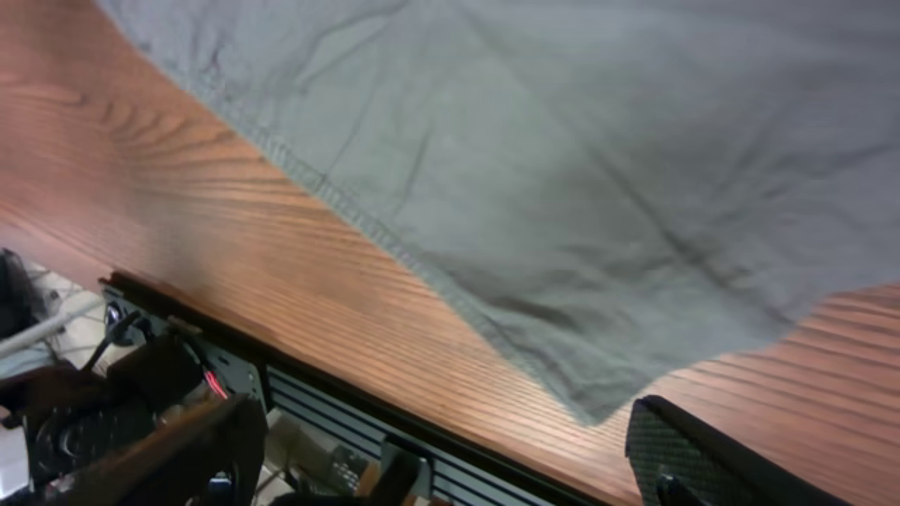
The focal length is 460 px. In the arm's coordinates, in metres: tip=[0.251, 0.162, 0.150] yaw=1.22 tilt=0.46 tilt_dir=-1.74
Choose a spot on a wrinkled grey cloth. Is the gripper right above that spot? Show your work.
Wrinkled grey cloth: pixel (613, 160)
Spot straight below the gripper: (592, 178)
Gap right in the picture ≈ 0.008 m
Gap up in the picture ≈ 0.010 m
Picture right, in the arm's axes = (cos(yaw), sin(yaw)) = (cos(1.22), sin(1.22)) = (0.344, 0.939)
Picture up, in the arm's axes = (-sin(yaw), cos(yaw)) = (-0.939, 0.344)
Move = gap right * picture right + gap up * picture up = 0.008 * (0.344, 0.939) + 0.010 * (-0.939, 0.344) = (-0.007, 0.011) m
New position = tip + move = (0.251, 0.162) + (-0.007, 0.011) = (0.244, 0.173) m
Length of the move = sqrt((-0.007)^2 + 0.011^2) = 0.013 m
Lined up (within 0.02 m)? 0.013 < 0.02, so yes
